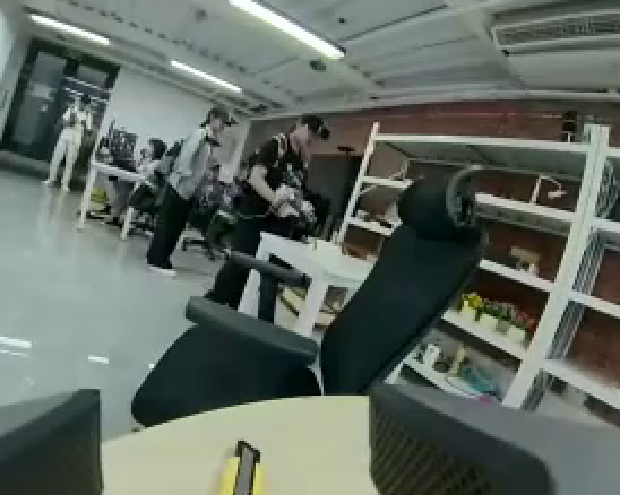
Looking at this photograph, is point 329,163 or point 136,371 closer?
point 136,371

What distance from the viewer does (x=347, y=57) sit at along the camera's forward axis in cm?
387.6

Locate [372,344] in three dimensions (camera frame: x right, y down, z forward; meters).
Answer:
(0.146, 0.223, 0.786)

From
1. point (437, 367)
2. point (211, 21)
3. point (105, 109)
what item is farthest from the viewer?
point (105, 109)

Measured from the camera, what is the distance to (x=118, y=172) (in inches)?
122.20

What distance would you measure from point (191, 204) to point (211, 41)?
2799 mm

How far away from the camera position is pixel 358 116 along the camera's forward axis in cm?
447.9

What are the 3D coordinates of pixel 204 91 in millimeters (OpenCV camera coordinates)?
(-1466, -2284, 4472)

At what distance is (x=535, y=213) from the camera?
204.2cm

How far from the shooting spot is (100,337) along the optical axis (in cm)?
150.4

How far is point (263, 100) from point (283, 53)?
3.442 feet

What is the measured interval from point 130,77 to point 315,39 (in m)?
2.825

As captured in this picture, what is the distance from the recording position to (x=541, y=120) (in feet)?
8.651

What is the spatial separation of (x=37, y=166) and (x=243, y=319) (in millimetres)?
5530

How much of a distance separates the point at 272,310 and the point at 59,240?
2.502 meters

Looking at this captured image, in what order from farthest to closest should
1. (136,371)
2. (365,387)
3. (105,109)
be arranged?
(105,109)
(136,371)
(365,387)

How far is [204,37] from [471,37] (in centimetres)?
331.4

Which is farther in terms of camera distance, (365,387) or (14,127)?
(14,127)

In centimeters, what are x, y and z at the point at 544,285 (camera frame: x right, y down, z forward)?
(138.5, 23.7, 190.4)

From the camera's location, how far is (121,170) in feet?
10.248

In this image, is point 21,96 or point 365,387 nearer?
point 365,387

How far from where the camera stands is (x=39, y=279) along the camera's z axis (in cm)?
175.1

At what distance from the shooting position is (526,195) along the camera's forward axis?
264.4 cm
